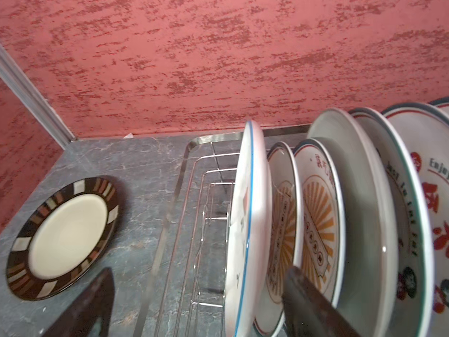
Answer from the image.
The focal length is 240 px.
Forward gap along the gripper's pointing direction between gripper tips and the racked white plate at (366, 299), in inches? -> That'd be 1.2 inches.
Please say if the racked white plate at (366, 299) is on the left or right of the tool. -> Should be right.
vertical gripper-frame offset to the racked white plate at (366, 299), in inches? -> Moving 2.4 inches down aligns it.
